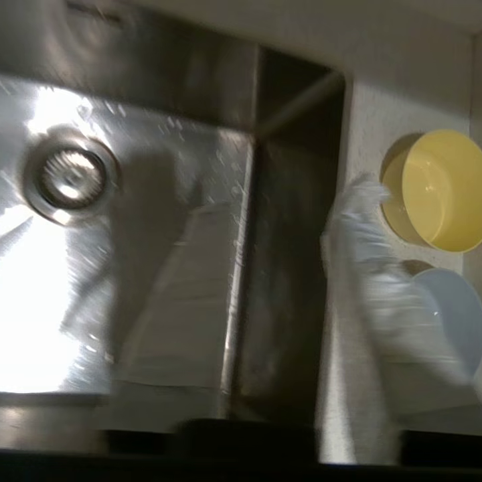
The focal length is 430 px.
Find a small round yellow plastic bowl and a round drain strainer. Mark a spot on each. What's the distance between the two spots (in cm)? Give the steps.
Small round yellow plastic bowl: at (439, 208), depth ≈ 48.6 cm
Round drain strainer: at (69, 168), depth ≈ 55.6 cm
Gap in the image plane ≈ 44.9 cm
Depth gap = 55.6 − 48.6 = 7.0 cm
Total distance = √(gap in the image plane² + depth gap²) = √(44.9² + 7.0²) = 45.4 cm
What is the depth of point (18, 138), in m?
0.539
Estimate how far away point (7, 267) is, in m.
0.522
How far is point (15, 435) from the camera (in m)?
0.480
